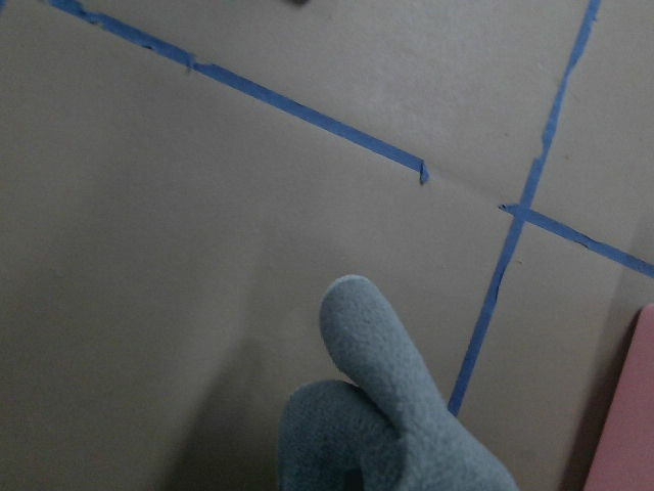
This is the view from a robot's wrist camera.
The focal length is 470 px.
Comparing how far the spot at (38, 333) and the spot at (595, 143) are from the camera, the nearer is the spot at (38, 333).
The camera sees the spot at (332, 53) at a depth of 34.5 cm.
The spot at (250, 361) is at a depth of 32.0 cm.
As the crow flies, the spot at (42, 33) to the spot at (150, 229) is 14.6 cm.
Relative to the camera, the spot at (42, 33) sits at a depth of 30.7 cm.
